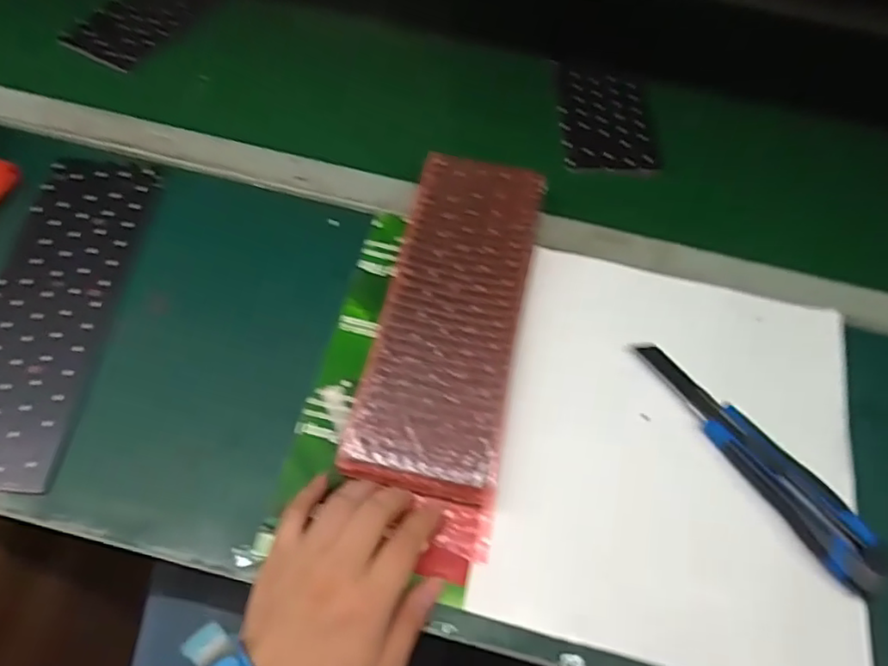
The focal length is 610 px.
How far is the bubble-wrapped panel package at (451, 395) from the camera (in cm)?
45.5
